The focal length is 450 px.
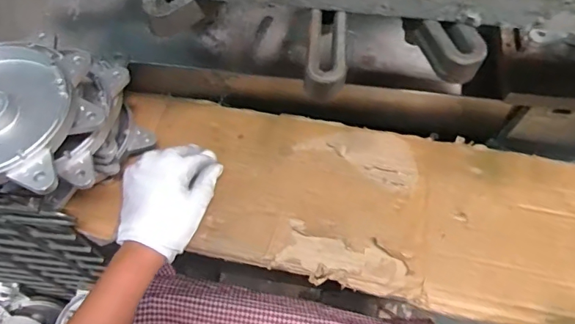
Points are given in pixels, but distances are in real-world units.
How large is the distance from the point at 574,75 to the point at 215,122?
397 millimetres

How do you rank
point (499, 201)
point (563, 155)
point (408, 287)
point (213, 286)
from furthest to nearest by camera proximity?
point (213, 286) > point (563, 155) > point (499, 201) > point (408, 287)

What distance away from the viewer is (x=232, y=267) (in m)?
1.151

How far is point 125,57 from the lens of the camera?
0.534m

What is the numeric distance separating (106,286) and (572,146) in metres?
0.570

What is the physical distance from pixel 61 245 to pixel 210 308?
8.90 inches

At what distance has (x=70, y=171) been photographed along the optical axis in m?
0.415

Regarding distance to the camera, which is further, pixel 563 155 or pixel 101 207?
pixel 563 155

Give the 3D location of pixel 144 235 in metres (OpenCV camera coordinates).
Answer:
(-0.149, 0.077, 0.460)

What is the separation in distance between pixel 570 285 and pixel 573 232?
67 millimetres

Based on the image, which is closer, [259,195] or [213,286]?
[259,195]

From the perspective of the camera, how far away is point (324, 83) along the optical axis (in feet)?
1.093

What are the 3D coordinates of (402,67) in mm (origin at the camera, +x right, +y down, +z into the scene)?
(140, -116, 577)

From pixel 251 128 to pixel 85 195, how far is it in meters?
0.218

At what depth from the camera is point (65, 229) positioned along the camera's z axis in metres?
0.507

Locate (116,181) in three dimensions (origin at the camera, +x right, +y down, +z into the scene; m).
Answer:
(-0.205, 0.023, 0.526)

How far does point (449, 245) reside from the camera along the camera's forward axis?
51.3cm

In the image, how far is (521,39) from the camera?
0.507 meters

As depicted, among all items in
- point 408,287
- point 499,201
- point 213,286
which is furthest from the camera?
point 213,286

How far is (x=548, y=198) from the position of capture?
0.553 m

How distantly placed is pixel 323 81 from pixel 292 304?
1.477 ft

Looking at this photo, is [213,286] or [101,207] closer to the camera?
[101,207]

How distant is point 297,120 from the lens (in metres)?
0.595
